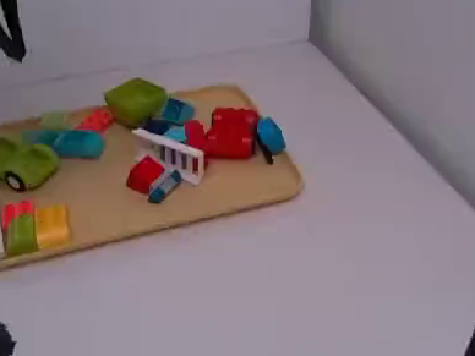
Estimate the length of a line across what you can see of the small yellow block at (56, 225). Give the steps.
Real size ≈ 3.2 cm
Opposite edges: (36, 228), (68, 224)
Size in the image = √((68 - 36)² + (228 - 224)²) = 32 px
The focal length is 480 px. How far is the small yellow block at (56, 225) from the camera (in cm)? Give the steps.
Depth = focal length × real size / size in the image = 480 × 3.2 / 32 = 48.0 cm
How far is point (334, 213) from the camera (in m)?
0.54
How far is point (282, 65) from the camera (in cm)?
81.5
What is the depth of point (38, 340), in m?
0.42
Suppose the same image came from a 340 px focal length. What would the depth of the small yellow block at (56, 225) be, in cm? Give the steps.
Depth = focal length × real size / size in the image = 340 × 3.2 / 32 = 34.0 cm
